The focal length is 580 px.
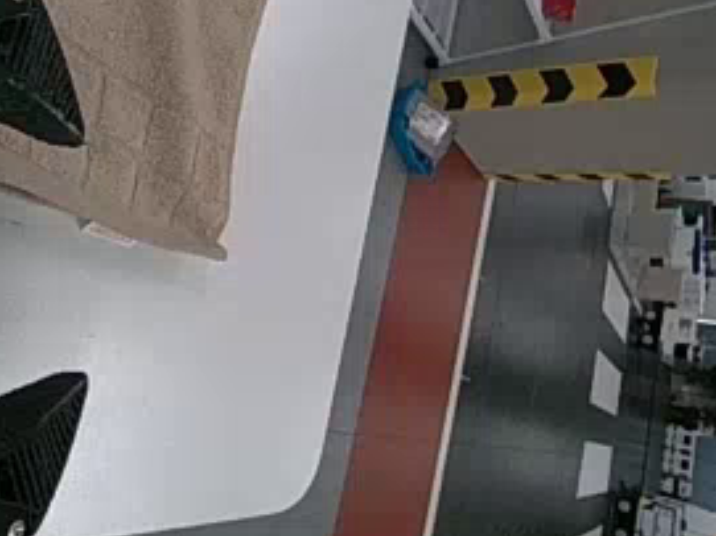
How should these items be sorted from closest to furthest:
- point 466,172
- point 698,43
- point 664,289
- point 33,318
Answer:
1. point 33,318
2. point 698,43
3. point 466,172
4. point 664,289

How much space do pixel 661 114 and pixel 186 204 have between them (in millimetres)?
2190

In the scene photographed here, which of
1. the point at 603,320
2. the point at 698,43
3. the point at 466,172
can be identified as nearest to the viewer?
the point at 698,43

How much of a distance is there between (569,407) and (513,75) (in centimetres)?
401.2

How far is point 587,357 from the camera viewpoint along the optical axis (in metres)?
5.96

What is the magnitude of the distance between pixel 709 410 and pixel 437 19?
43.750 feet

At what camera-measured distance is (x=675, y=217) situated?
6.44 m

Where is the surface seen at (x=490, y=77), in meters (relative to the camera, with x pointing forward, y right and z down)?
(2.205, 0.492, -0.719)

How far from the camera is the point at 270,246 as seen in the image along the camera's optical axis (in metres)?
0.37

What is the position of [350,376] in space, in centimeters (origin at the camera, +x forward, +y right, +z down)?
(203.1, -3.3, 37.9)

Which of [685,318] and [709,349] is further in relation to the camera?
[709,349]

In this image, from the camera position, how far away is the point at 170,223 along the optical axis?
0.28 meters

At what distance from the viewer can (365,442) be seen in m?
2.18

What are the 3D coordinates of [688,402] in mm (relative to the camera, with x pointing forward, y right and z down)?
(13000, 6991, 2869)

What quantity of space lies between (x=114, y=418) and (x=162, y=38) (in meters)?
0.19

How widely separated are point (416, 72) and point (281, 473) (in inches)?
82.30

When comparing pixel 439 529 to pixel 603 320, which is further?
pixel 603 320

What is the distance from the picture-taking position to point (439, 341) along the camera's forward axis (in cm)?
270.2

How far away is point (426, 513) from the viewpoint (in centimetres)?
274.7

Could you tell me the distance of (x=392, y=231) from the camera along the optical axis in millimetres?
2210

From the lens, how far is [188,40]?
10.78 inches

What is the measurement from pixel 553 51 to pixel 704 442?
43.199ft

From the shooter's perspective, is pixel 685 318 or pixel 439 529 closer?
pixel 439 529
